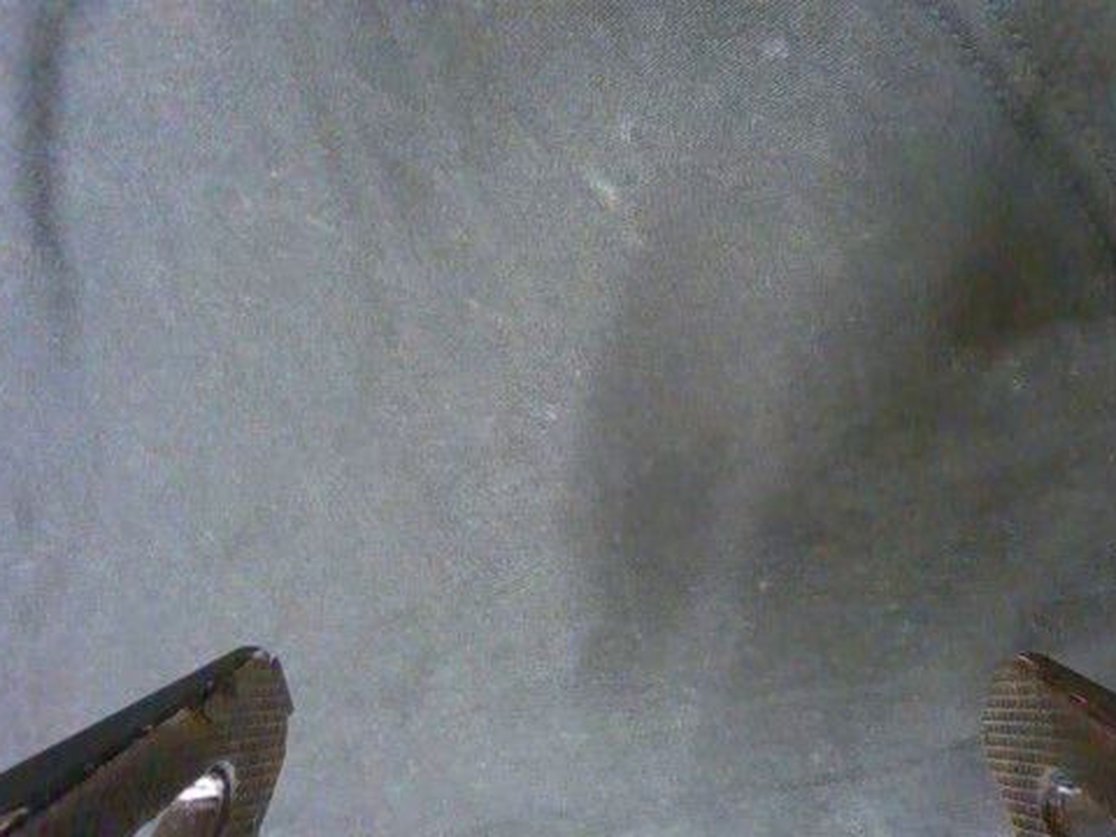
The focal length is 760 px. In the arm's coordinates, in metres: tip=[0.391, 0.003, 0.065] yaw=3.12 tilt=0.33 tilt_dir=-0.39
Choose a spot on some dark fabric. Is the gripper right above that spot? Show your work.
Dark fabric: pixel (654, 370)
Going straight down, the gripper lands at: (741, 478)
Gap right in the image ≈ -0.019 m
Gap up in the image ≈ 0.022 m
Image right, in the arm's axes = (cos(yaw), sin(yaw)) = (cos(3.12), sin(3.12)) = (-1.000, 0.022)
Image up, in the arm's axes = (-sin(yaw), cos(yaw)) = (-0.022, -1.000)
Move = gap right · image right + gap up · image up = -0.019 · (-1.000, 0.022) + 0.022 · (-0.022, -1.000) = (0.019, -0.022) m
Target = tip + move = (0.391, 0.003) + (0.019, -0.022) = (0.410, -0.019) m
Length of the move = √(0.019² + (-0.022)²) = 0.029 m
Lined up (within 0.02 m)? 0.029 ≥ 0.02, so no
